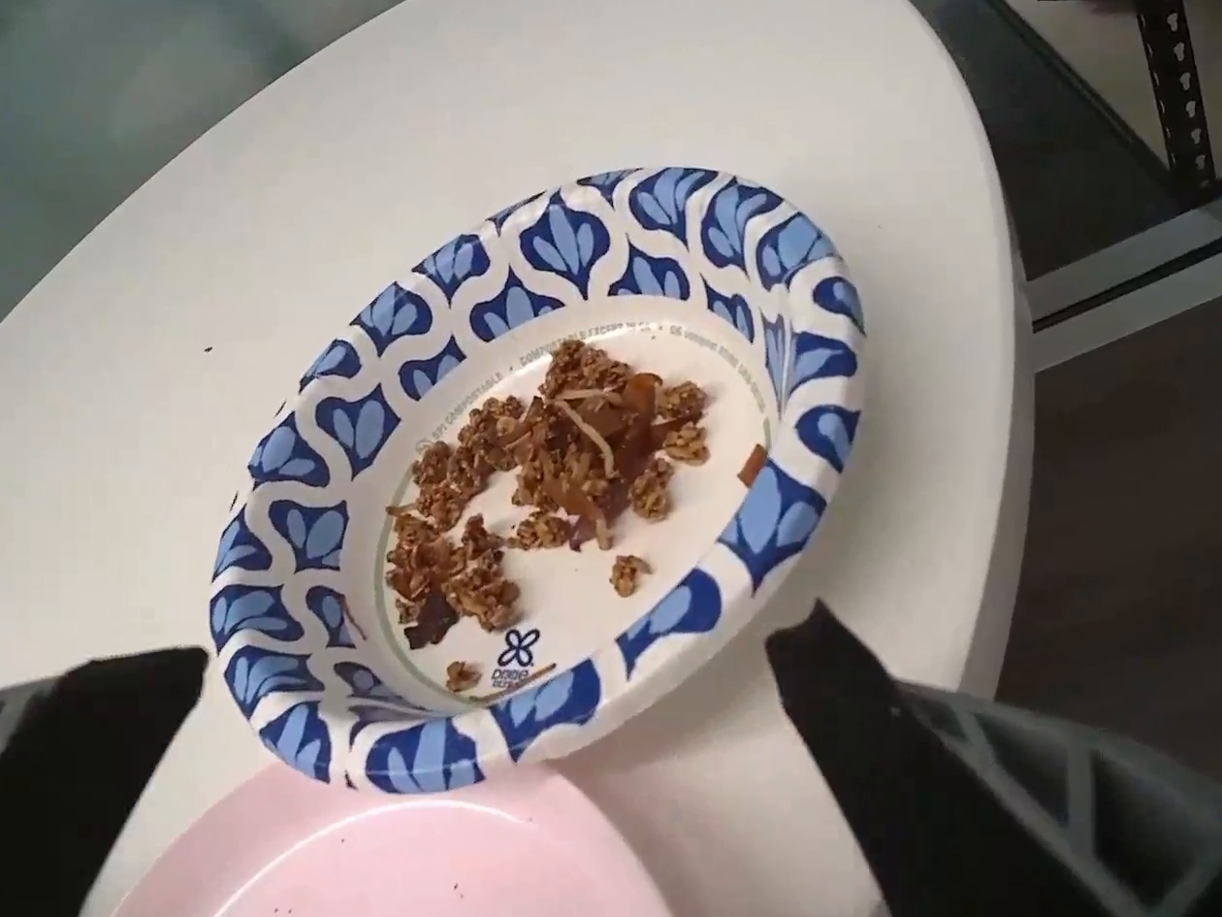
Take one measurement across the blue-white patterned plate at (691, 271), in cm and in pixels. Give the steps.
Real span ≈ 16.7 cm
Edge pixels: (237, 704), (839, 255)
Span in the image = √((839 - 237)² + (704 - 255)²) = 751 px
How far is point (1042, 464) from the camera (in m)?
0.94
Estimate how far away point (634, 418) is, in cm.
25.2
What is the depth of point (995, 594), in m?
0.18
